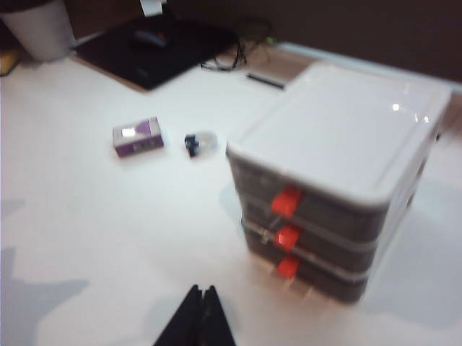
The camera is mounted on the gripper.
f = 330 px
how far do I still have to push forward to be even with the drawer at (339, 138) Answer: 6.6 inches ahead.
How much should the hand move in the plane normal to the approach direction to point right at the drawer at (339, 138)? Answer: Shift 3.4 inches right and 1.1 inches down.
